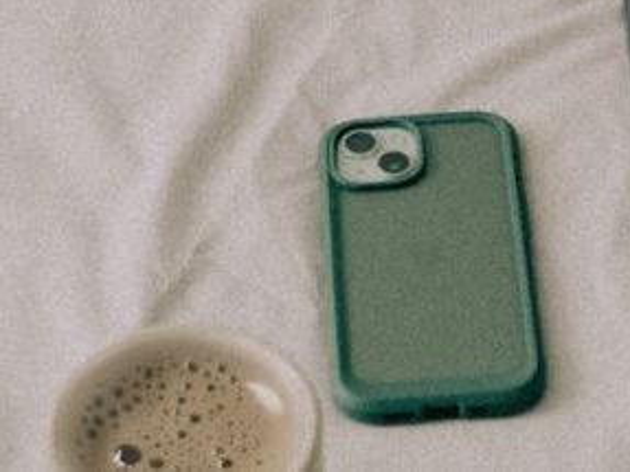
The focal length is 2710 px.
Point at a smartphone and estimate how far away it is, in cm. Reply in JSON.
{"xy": [429, 268], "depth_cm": 108.9}
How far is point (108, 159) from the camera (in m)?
1.155
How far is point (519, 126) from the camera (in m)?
1.178
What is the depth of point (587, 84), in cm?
120.1
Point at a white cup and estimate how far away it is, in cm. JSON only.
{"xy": [185, 407], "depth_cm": 90.6}
